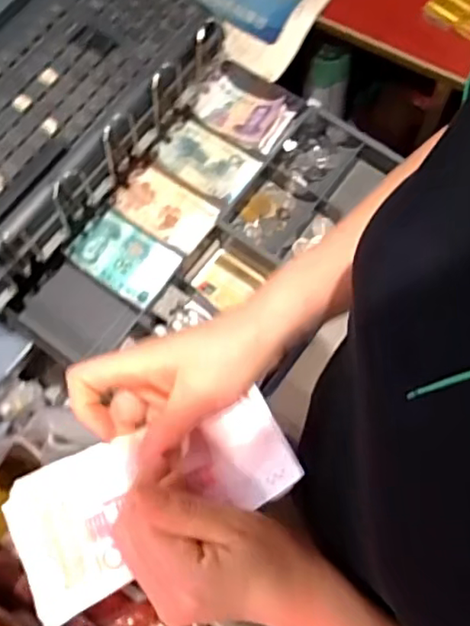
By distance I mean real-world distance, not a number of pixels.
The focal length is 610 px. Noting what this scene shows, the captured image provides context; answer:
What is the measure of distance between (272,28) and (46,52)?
0.300 meters

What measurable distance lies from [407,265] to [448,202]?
0.032 m

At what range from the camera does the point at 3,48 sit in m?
0.621

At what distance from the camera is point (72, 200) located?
608mm

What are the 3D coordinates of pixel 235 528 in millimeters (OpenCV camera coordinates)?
(0, 107, 301)

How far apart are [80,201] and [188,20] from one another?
0.222 m

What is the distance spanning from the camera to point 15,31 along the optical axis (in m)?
0.632

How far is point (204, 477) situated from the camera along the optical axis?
360mm

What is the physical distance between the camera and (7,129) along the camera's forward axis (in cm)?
59.8

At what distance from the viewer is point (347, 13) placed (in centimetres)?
76.0

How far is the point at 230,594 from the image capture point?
0.950 feet

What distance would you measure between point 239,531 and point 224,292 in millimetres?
354

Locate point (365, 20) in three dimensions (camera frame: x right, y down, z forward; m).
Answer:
(0.162, -0.366, 0.756)

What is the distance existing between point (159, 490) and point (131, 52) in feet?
1.603

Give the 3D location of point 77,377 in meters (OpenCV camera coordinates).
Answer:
(-0.092, 0.037, 0.356)

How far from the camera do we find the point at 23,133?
59.8 centimetres

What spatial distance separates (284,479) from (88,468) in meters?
0.116

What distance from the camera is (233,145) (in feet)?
2.237
